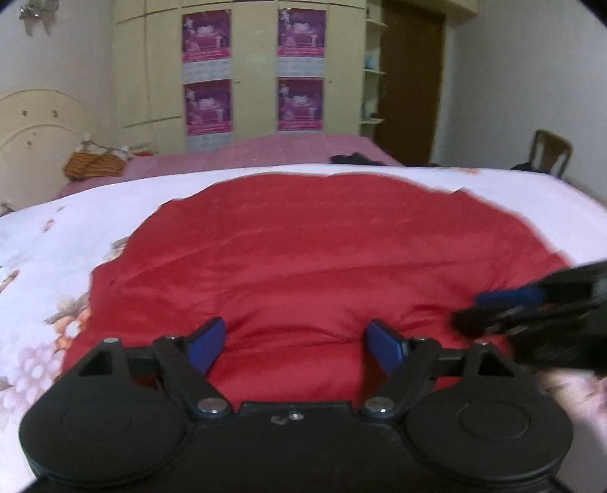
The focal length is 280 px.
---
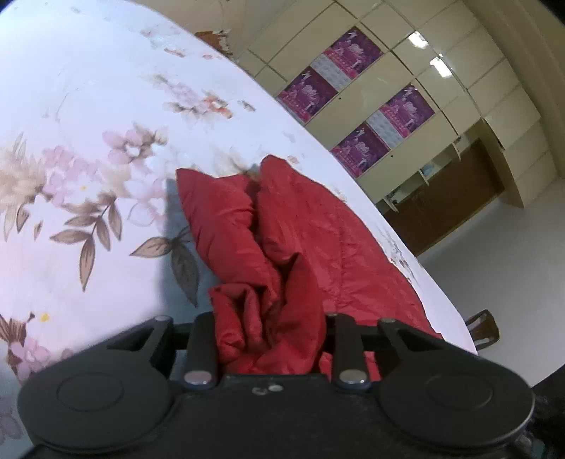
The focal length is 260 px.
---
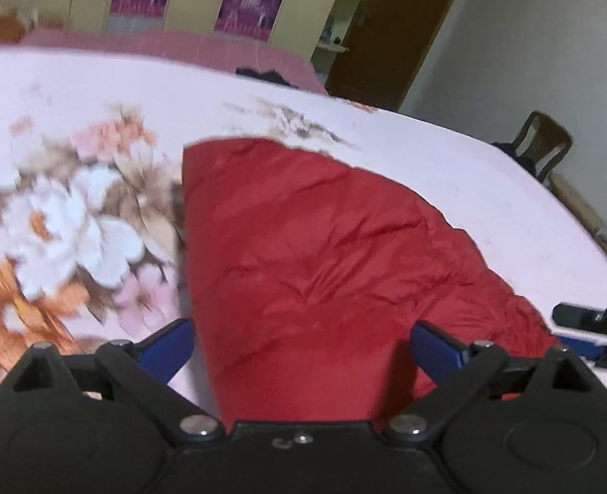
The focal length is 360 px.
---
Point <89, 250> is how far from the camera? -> 0.22 meters.
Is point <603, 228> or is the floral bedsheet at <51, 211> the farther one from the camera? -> Point <603, 228>.
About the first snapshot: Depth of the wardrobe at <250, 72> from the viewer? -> 1.90 meters.
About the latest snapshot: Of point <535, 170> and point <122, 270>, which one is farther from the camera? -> Point <535, 170>.
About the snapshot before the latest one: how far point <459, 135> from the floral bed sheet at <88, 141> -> 2.95 meters.
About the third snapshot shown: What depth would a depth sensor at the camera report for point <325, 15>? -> 2.15 meters.
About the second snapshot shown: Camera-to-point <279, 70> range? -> 2.19 meters.
